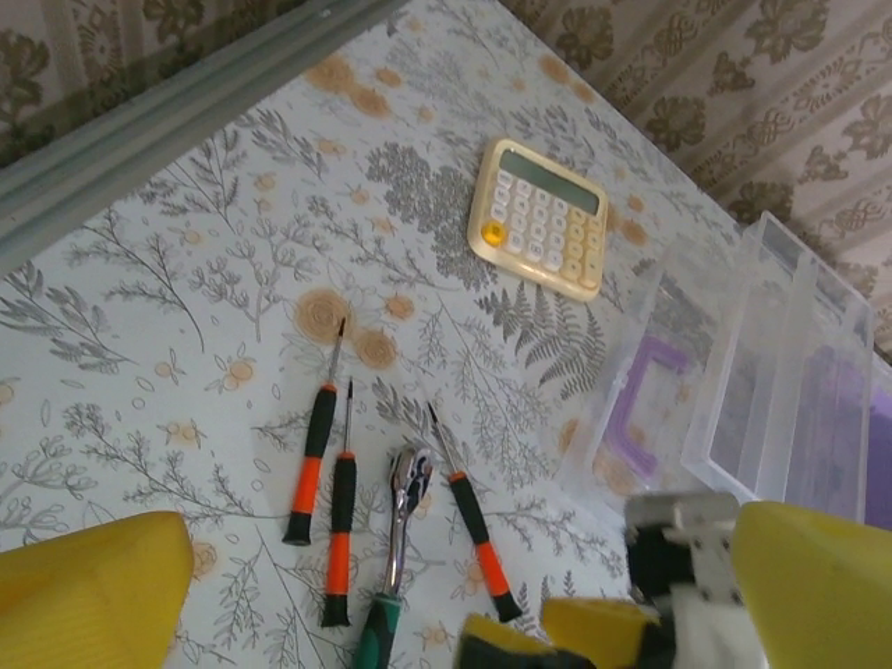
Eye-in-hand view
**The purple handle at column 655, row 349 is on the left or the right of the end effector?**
Easy: right.

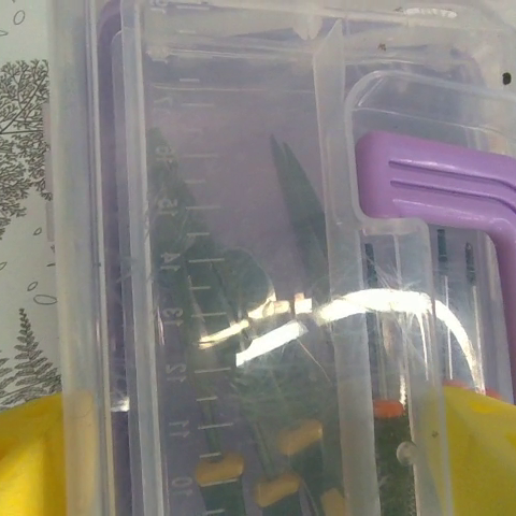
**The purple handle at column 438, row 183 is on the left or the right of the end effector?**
Easy: right.

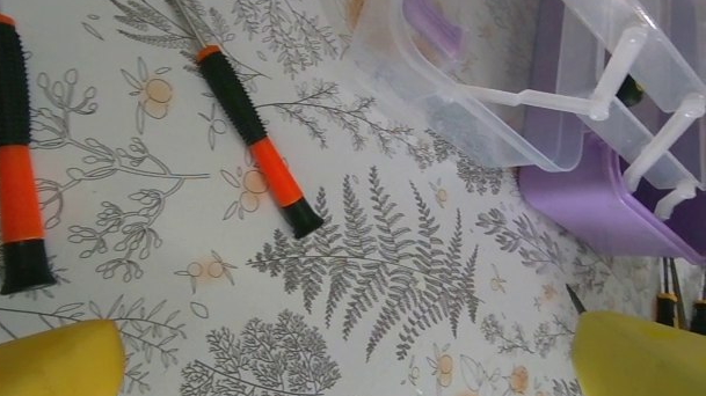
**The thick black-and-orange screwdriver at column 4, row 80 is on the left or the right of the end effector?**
Easy: left.

